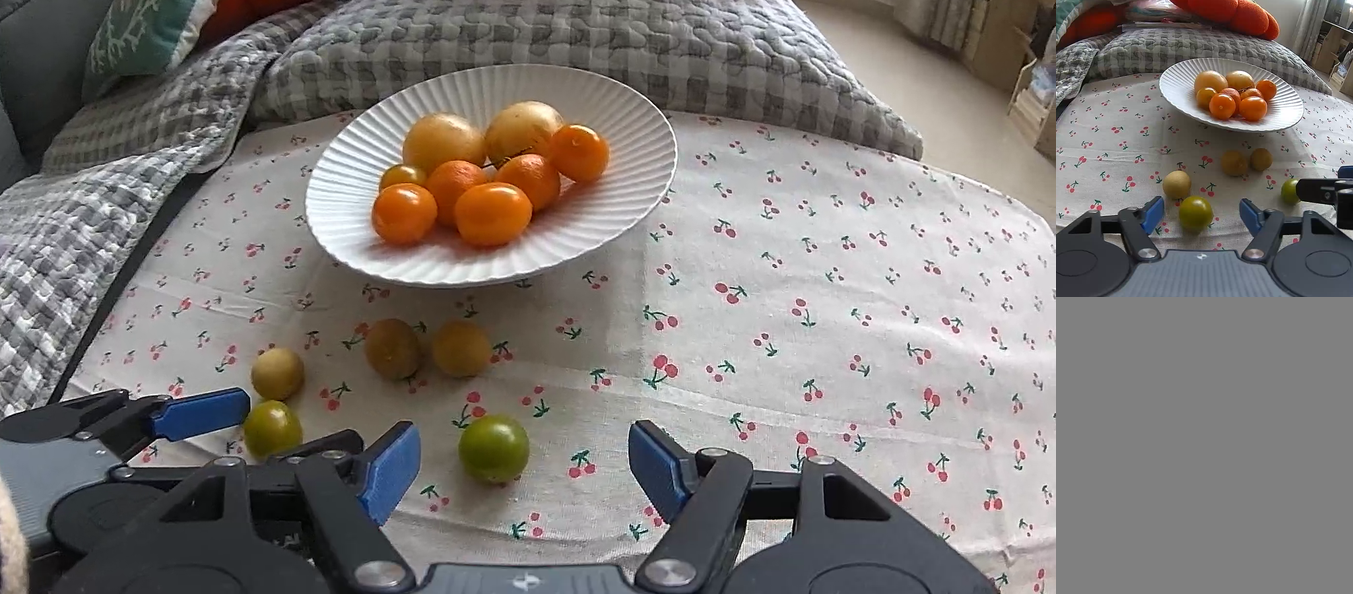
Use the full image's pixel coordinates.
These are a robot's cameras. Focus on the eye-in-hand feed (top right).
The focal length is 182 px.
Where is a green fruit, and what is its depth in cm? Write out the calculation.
Location: (1196, 213)
Edge pixels: (1178, 212), (1213, 217)
Apparent span = √((1213 − 1178)² + (217 − 212)²) = 35 px
True span ≈ 2.9 cm
Depth = focal length × true span ÷ apparent span = 182 × 2.9 ÷ 35 = 15.1 cm
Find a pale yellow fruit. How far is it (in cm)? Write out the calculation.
Location: (1177, 184)
Edge pixels: (1162, 185), (1191, 185)
Apparent span = 1191 − 1162 = 29 px
True span ≈ 2.6 cm
Depth = focal length × true span ÷ apparent span = 182 × 2.6 ÷ 29 = 16.3 cm
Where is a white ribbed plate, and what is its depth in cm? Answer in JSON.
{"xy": [1182, 94], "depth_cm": 23.8}
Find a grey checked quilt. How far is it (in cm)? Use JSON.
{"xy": [1158, 49], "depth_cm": 30.6}
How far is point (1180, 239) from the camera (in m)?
0.14
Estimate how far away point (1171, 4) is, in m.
0.42
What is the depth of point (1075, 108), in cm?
24.8
